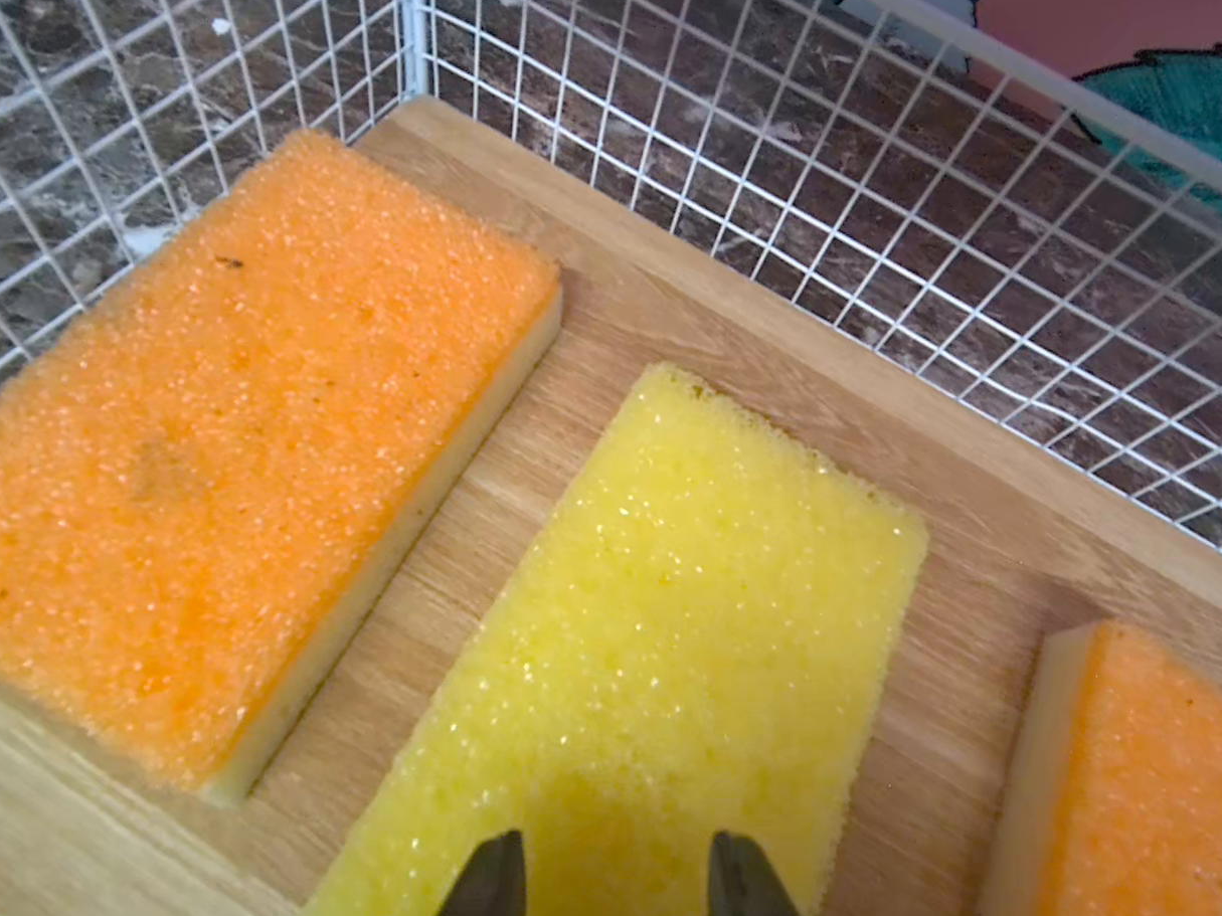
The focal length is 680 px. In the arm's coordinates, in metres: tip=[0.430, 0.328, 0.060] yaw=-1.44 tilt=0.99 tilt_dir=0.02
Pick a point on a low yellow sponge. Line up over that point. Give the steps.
Low yellow sponge: pixel (655, 701)
Spot straight below the gripper: (589, 878)
Gap right in the picture ≈ 0.010 m
Gap up in the picture ≈ 0.024 m
Picture right, in the arm's axes = (cos(yaw), sin(yaw)) = (cos(-1.44), sin(-1.44)) = (0.130, -0.991)
Picture up, in the arm's axes = (-sin(yaw), cos(yaw)) = (0.991, 0.130)
Move = gap right × picture right + gap up × picture up = 0.010 × (0.130, -0.991) + 0.024 × (0.991, 0.130) = (0.025, -0.007) m
New position = tip + move = (0.430, 0.328) + (0.025, -0.007) = (0.455, 0.321) m
Distance to move = √(0.025² + (-0.007)²) = 0.026 m
Lined up before moving (within 0.02 m)? 0.026 ≥ 0.02, so no
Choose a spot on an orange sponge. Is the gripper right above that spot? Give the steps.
Orange sponge: pixel (145, 541)
Spot straight below the gripper: (589, 878)
Gap right in the picture ≈ -0.075 m
Gap up in the picture ≈ 0.045 m
Picture right, in the arm's axes = (cos(yaw), sin(yaw)) = (cos(-1.44), sin(-1.44)) = (0.130, -0.991)
Picture up, in the arm's axes = (-sin(yaw), cos(yaw)) = (0.991, 0.130)
Move = gap right × picture right + gap up × picture up = -0.075 × (0.130, -0.991) + 0.045 × (0.991, 0.130) = (0.035, 0.080) m
New position = tip + move = (0.430, 0.328) + (0.035, 0.080) = (0.465, 0.408) m
Distance to move = √(0.035² + 0.080²) = 0.087 m
Lined up (within 0.02 m)? 0.087 ≥ 0.02, so no
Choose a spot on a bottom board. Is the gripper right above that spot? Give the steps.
Bottom board: pixel (152, 889)
Spot straight below the gripper: (589, 878)
Gap right in the picture ≈ -0.068 m
Gap up in the picture ≈ -0.002 m
Picture right, in the arm's axes = (cos(yaw), sin(yaw)) = (cos(-1.44), sin(-1.44)) = (0.130, -0.991)
Picture up, in the arm's axes = (-sin(yaw), cos(yaw)) = (0.991, 0.130)
Move = gap right × picture right + gap up × picture up = -0.068 × (0.130, -0.991) + (-0.002) × (0.991, 0.130) = (-0.011, 0.067) m
New position = tip + move = (0.430, 0.328) + (-0.011, 0.067) = (0.419, 0.395) m
Distance to move = √((-0.011)² + 0.067²) = 0.068 m
Lined up (within 0.02 m)? 0.068 ≥ 0.02, so no
